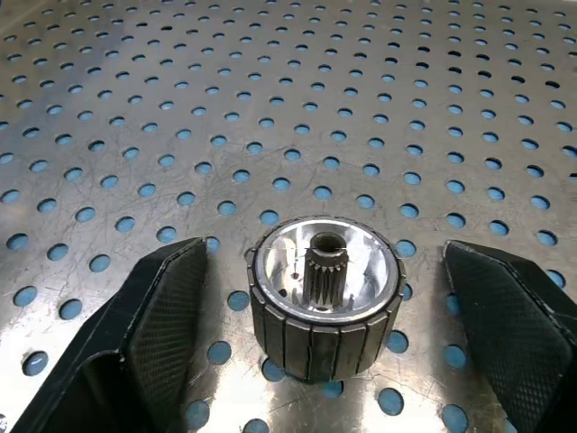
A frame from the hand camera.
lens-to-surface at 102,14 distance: 198 millimeters
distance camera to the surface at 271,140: 139 millimeters
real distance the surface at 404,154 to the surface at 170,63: 121 millimeters
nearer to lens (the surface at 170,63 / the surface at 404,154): the surface at 404,154
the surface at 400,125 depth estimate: 144 millimeters
